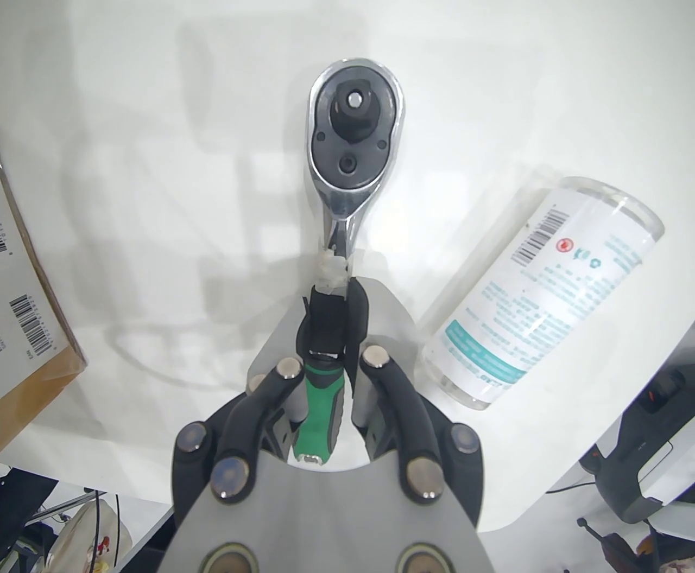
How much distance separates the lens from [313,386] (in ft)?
0.391

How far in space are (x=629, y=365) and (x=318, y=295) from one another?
0.652ft

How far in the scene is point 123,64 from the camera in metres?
0.092

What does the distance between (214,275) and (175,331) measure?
0.155 feet

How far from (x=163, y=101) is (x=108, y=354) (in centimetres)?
15.2

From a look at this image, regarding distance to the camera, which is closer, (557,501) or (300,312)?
(300,312)

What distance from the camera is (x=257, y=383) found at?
0.274 ft

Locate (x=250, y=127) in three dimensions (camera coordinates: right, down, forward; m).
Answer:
(-0.037, -0.064, 0.102)

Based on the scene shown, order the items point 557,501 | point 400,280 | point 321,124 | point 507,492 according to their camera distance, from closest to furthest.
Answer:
1. point 321,124
2. point 400,280
3. point 507,492
4. point 557,501

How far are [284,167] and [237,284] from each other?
63mm

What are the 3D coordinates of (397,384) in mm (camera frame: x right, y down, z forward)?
(16, 29, 78)

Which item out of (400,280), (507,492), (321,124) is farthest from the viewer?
(507,492)

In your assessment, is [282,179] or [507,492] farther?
[507,492]

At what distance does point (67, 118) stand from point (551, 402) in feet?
0.992

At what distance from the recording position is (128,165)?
11.0 cm

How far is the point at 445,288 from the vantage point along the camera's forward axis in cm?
13.2

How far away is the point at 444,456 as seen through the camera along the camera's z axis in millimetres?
67

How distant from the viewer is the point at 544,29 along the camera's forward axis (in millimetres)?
83

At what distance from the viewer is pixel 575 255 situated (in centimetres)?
8.4

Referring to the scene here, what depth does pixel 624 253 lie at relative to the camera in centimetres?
8.0

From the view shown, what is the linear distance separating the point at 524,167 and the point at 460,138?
3.1cm

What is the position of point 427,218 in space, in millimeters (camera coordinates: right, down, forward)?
(38, -30, 117)
